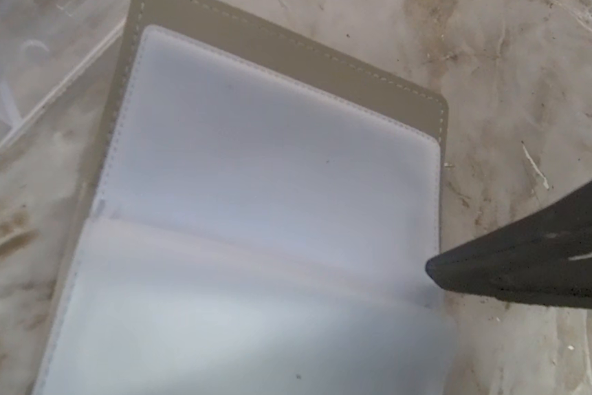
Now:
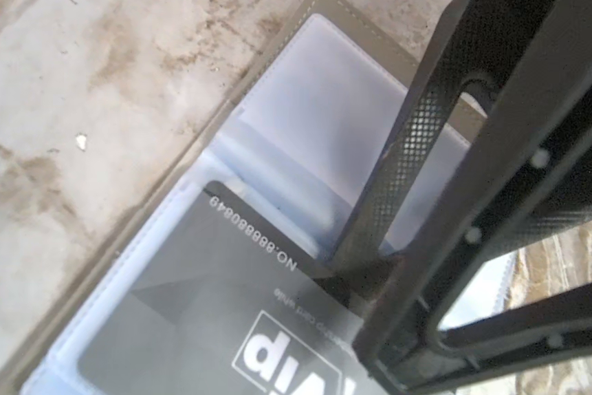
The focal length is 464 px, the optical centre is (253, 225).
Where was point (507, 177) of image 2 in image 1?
moved
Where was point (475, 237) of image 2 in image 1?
moved
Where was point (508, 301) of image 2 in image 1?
out of view
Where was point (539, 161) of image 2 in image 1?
moved
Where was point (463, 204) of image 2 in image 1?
moved
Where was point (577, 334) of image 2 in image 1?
moved
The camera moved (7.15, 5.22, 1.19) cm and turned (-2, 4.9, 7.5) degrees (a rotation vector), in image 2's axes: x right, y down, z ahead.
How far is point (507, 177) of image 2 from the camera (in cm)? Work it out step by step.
Same point in image 1: it moved, so can't triangulate
Estimated depth ≈ 7.1 cm
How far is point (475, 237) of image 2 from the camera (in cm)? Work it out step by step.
Same point in image 1: it moved, so can't triangulate
Estimated depth ≈ 7.6 cm
